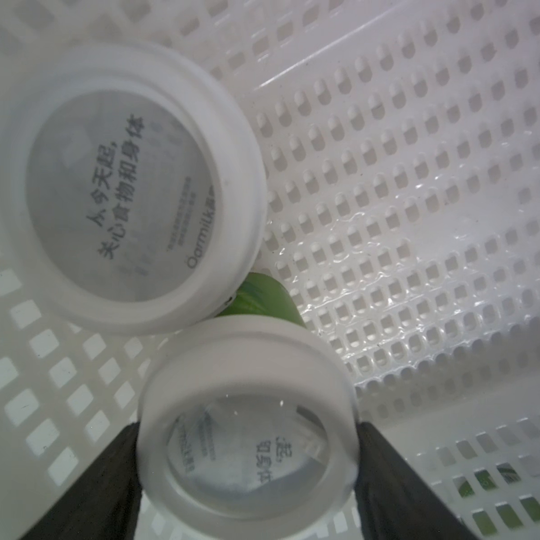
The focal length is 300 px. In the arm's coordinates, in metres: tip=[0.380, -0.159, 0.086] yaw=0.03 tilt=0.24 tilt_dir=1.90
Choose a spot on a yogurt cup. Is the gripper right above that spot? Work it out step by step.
Yogurt cup: pixel (247, 439)
Spot straight below the gripper: (250, 437)
Gap right in the picture ≈ 0.000 m
Gap up in the picture ≈ 0.008 m
Picture right, in the arm's axes = (cos(yaw), sin(yaw)) = (cos(0.03), sin(0.03)) = (1.000, 0.030)
Picture up, in the arm's axes = (-sin(yaw), cos(yaw)) = (-0.030, 1.000)
Move = gap right × picture right + gap up × picture up = 0.000 × (1.000, 0.030) + 0.008 × (-0.030, 1.000) = (0.000, 0.008) m
Goal = tip + move = (0.380, -0.159) + (0.000, 0.008) = (0.380, -0.151) m
Length of the move = √(0.000² + 0.008²) = 0.008 m
Lined up (within 0.02 m)? 0.008 < 0.02, so yes
